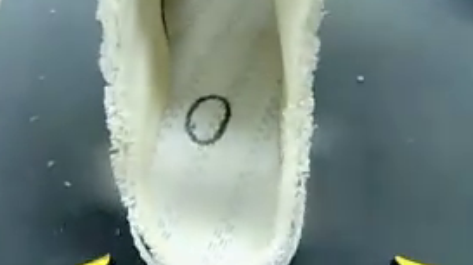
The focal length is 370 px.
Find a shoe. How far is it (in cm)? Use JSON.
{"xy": [226, 51], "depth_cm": 21.5}
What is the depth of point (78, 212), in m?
0.165
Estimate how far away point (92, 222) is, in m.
0.163
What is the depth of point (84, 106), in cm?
19.8
